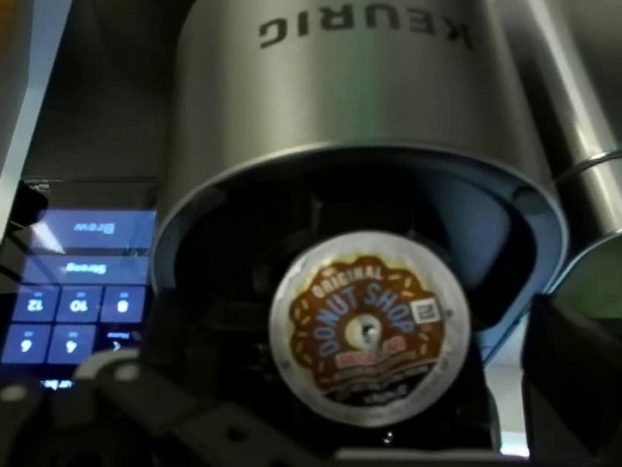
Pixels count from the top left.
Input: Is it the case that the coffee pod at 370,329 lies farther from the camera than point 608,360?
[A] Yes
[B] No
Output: [A] Yes
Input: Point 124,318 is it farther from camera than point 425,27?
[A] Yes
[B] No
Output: [A] Yes
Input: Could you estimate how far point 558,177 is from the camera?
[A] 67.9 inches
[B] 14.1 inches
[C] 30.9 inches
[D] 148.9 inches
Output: [B] 14.1 inches
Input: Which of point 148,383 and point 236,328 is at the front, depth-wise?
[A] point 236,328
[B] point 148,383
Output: [B] point 148,383
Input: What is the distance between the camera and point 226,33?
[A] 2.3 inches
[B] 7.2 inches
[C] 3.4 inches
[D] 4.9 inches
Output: [B] 7.2 inches
